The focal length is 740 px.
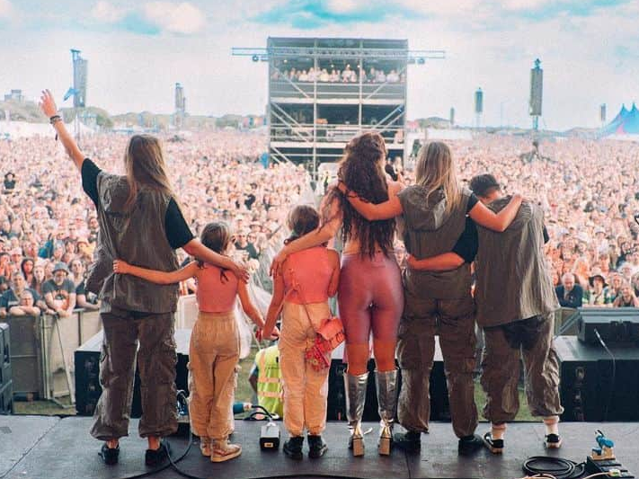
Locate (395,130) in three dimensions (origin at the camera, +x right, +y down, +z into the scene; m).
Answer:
(0.78, -1.11, 7.52)

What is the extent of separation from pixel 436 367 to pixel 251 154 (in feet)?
16.7

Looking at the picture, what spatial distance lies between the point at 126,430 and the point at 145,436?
3.0 inches

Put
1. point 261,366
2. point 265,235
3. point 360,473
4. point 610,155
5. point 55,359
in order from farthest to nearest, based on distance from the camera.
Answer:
point 610,155 > point 265,235 > point 55,359 > point 261,366 > point 360,473

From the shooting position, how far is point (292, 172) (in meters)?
7.90

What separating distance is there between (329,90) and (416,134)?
40.7 inches

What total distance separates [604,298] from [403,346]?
3275 millimetres

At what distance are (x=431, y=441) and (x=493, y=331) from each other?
56 cm

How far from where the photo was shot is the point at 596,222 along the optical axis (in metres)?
7.73

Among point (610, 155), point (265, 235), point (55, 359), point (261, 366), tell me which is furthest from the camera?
point (610, 155)

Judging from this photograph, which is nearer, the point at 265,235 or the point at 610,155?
the point at 265,235

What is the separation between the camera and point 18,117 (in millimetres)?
7610

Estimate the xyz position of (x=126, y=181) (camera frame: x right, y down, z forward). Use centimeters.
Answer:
(-73, -22, 284)

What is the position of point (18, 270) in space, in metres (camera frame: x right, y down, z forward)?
(-2.22, 0.22, 5.58)

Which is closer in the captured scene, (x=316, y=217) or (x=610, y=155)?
(x=316, y=217)

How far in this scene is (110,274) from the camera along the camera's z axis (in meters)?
2.96

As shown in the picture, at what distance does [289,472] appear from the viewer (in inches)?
114

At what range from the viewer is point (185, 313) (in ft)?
18.6

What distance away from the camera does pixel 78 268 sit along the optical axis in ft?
19.3

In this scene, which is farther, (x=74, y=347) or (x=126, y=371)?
(x=74, y=347)

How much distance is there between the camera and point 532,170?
8.55m

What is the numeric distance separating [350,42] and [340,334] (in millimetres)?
4845

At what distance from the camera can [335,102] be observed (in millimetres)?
7725
